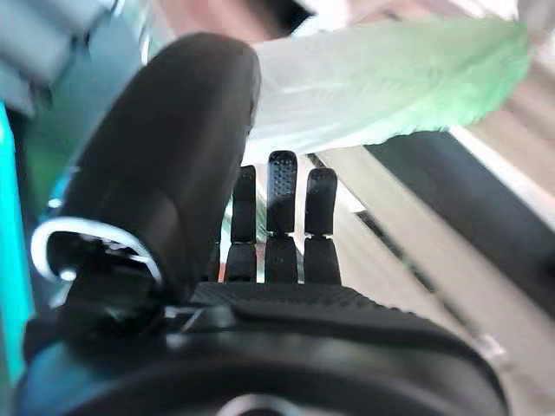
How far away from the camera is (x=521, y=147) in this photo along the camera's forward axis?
0.22 metres
